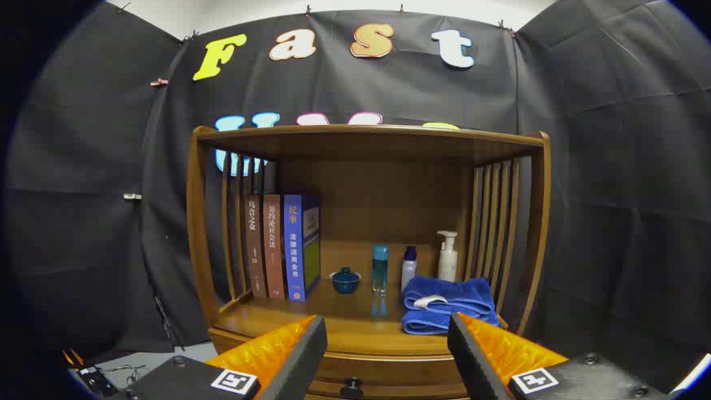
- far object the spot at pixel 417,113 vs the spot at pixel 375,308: the spot at pixel 417,113
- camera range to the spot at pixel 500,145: 13.5 in
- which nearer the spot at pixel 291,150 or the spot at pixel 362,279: the spot at pixel 291,150
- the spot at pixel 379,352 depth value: 13.9 in
